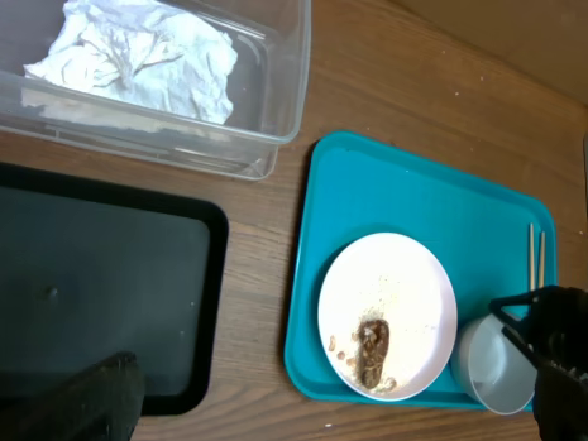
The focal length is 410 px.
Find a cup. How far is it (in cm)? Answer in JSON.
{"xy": [492, 368], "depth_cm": 53.1}
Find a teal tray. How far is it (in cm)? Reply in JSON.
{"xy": [382, 190], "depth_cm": 51.9}
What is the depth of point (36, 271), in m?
0.341
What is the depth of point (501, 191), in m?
0.598
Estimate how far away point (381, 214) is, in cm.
51.1
